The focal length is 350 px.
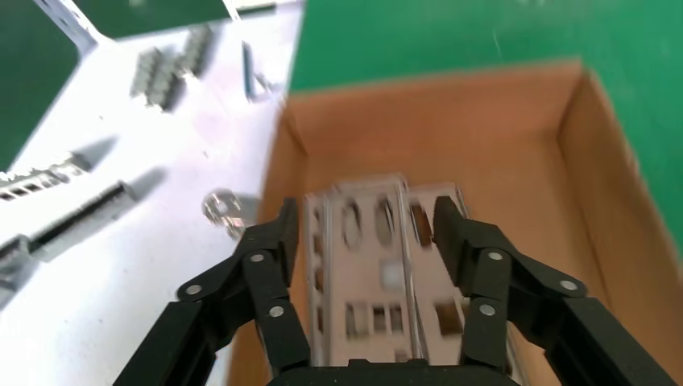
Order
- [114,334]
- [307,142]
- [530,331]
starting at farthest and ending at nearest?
[114,334], [307,142], [530,331]

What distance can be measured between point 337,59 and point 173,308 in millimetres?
287

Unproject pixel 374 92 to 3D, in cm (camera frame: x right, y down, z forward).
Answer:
(1.9, -6.4, 21.3)

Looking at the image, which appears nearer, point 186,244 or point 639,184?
point 639,184

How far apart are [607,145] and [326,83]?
217mm

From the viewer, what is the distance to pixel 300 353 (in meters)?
0.080

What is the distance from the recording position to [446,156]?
0.776 ft

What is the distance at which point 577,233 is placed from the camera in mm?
196

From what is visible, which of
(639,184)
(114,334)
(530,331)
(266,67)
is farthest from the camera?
(266,67)

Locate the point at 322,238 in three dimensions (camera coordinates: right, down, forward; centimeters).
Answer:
(-1.2, 2.5, 21.0)

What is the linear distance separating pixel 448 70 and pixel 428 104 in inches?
3.84

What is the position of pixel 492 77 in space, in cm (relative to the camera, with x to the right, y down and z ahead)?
(8.6, -6.9, 19.9)

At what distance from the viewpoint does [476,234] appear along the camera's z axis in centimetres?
12.9

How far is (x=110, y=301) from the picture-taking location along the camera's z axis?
379mm

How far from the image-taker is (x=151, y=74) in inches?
21.07

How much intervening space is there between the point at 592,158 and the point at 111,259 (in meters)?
0.469

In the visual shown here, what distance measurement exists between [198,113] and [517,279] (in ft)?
1.572

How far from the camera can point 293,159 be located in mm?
239

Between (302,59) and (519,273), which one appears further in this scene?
(302,59)

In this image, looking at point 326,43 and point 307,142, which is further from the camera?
point 326,43

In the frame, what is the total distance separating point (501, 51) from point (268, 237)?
267mm

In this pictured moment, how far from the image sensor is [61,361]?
357 millimetres

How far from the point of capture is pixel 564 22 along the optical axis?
0.296m
